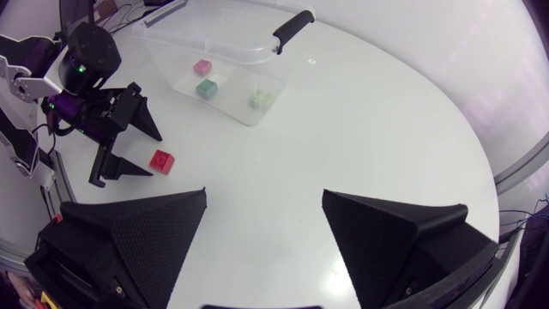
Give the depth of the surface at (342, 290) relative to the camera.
Approximately 21.3 centimetres.

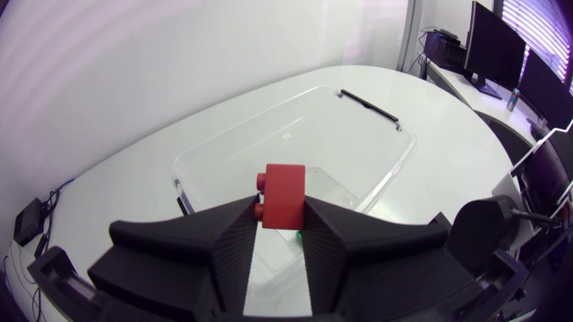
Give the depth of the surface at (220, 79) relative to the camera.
Approximately 60.9 centimetres.

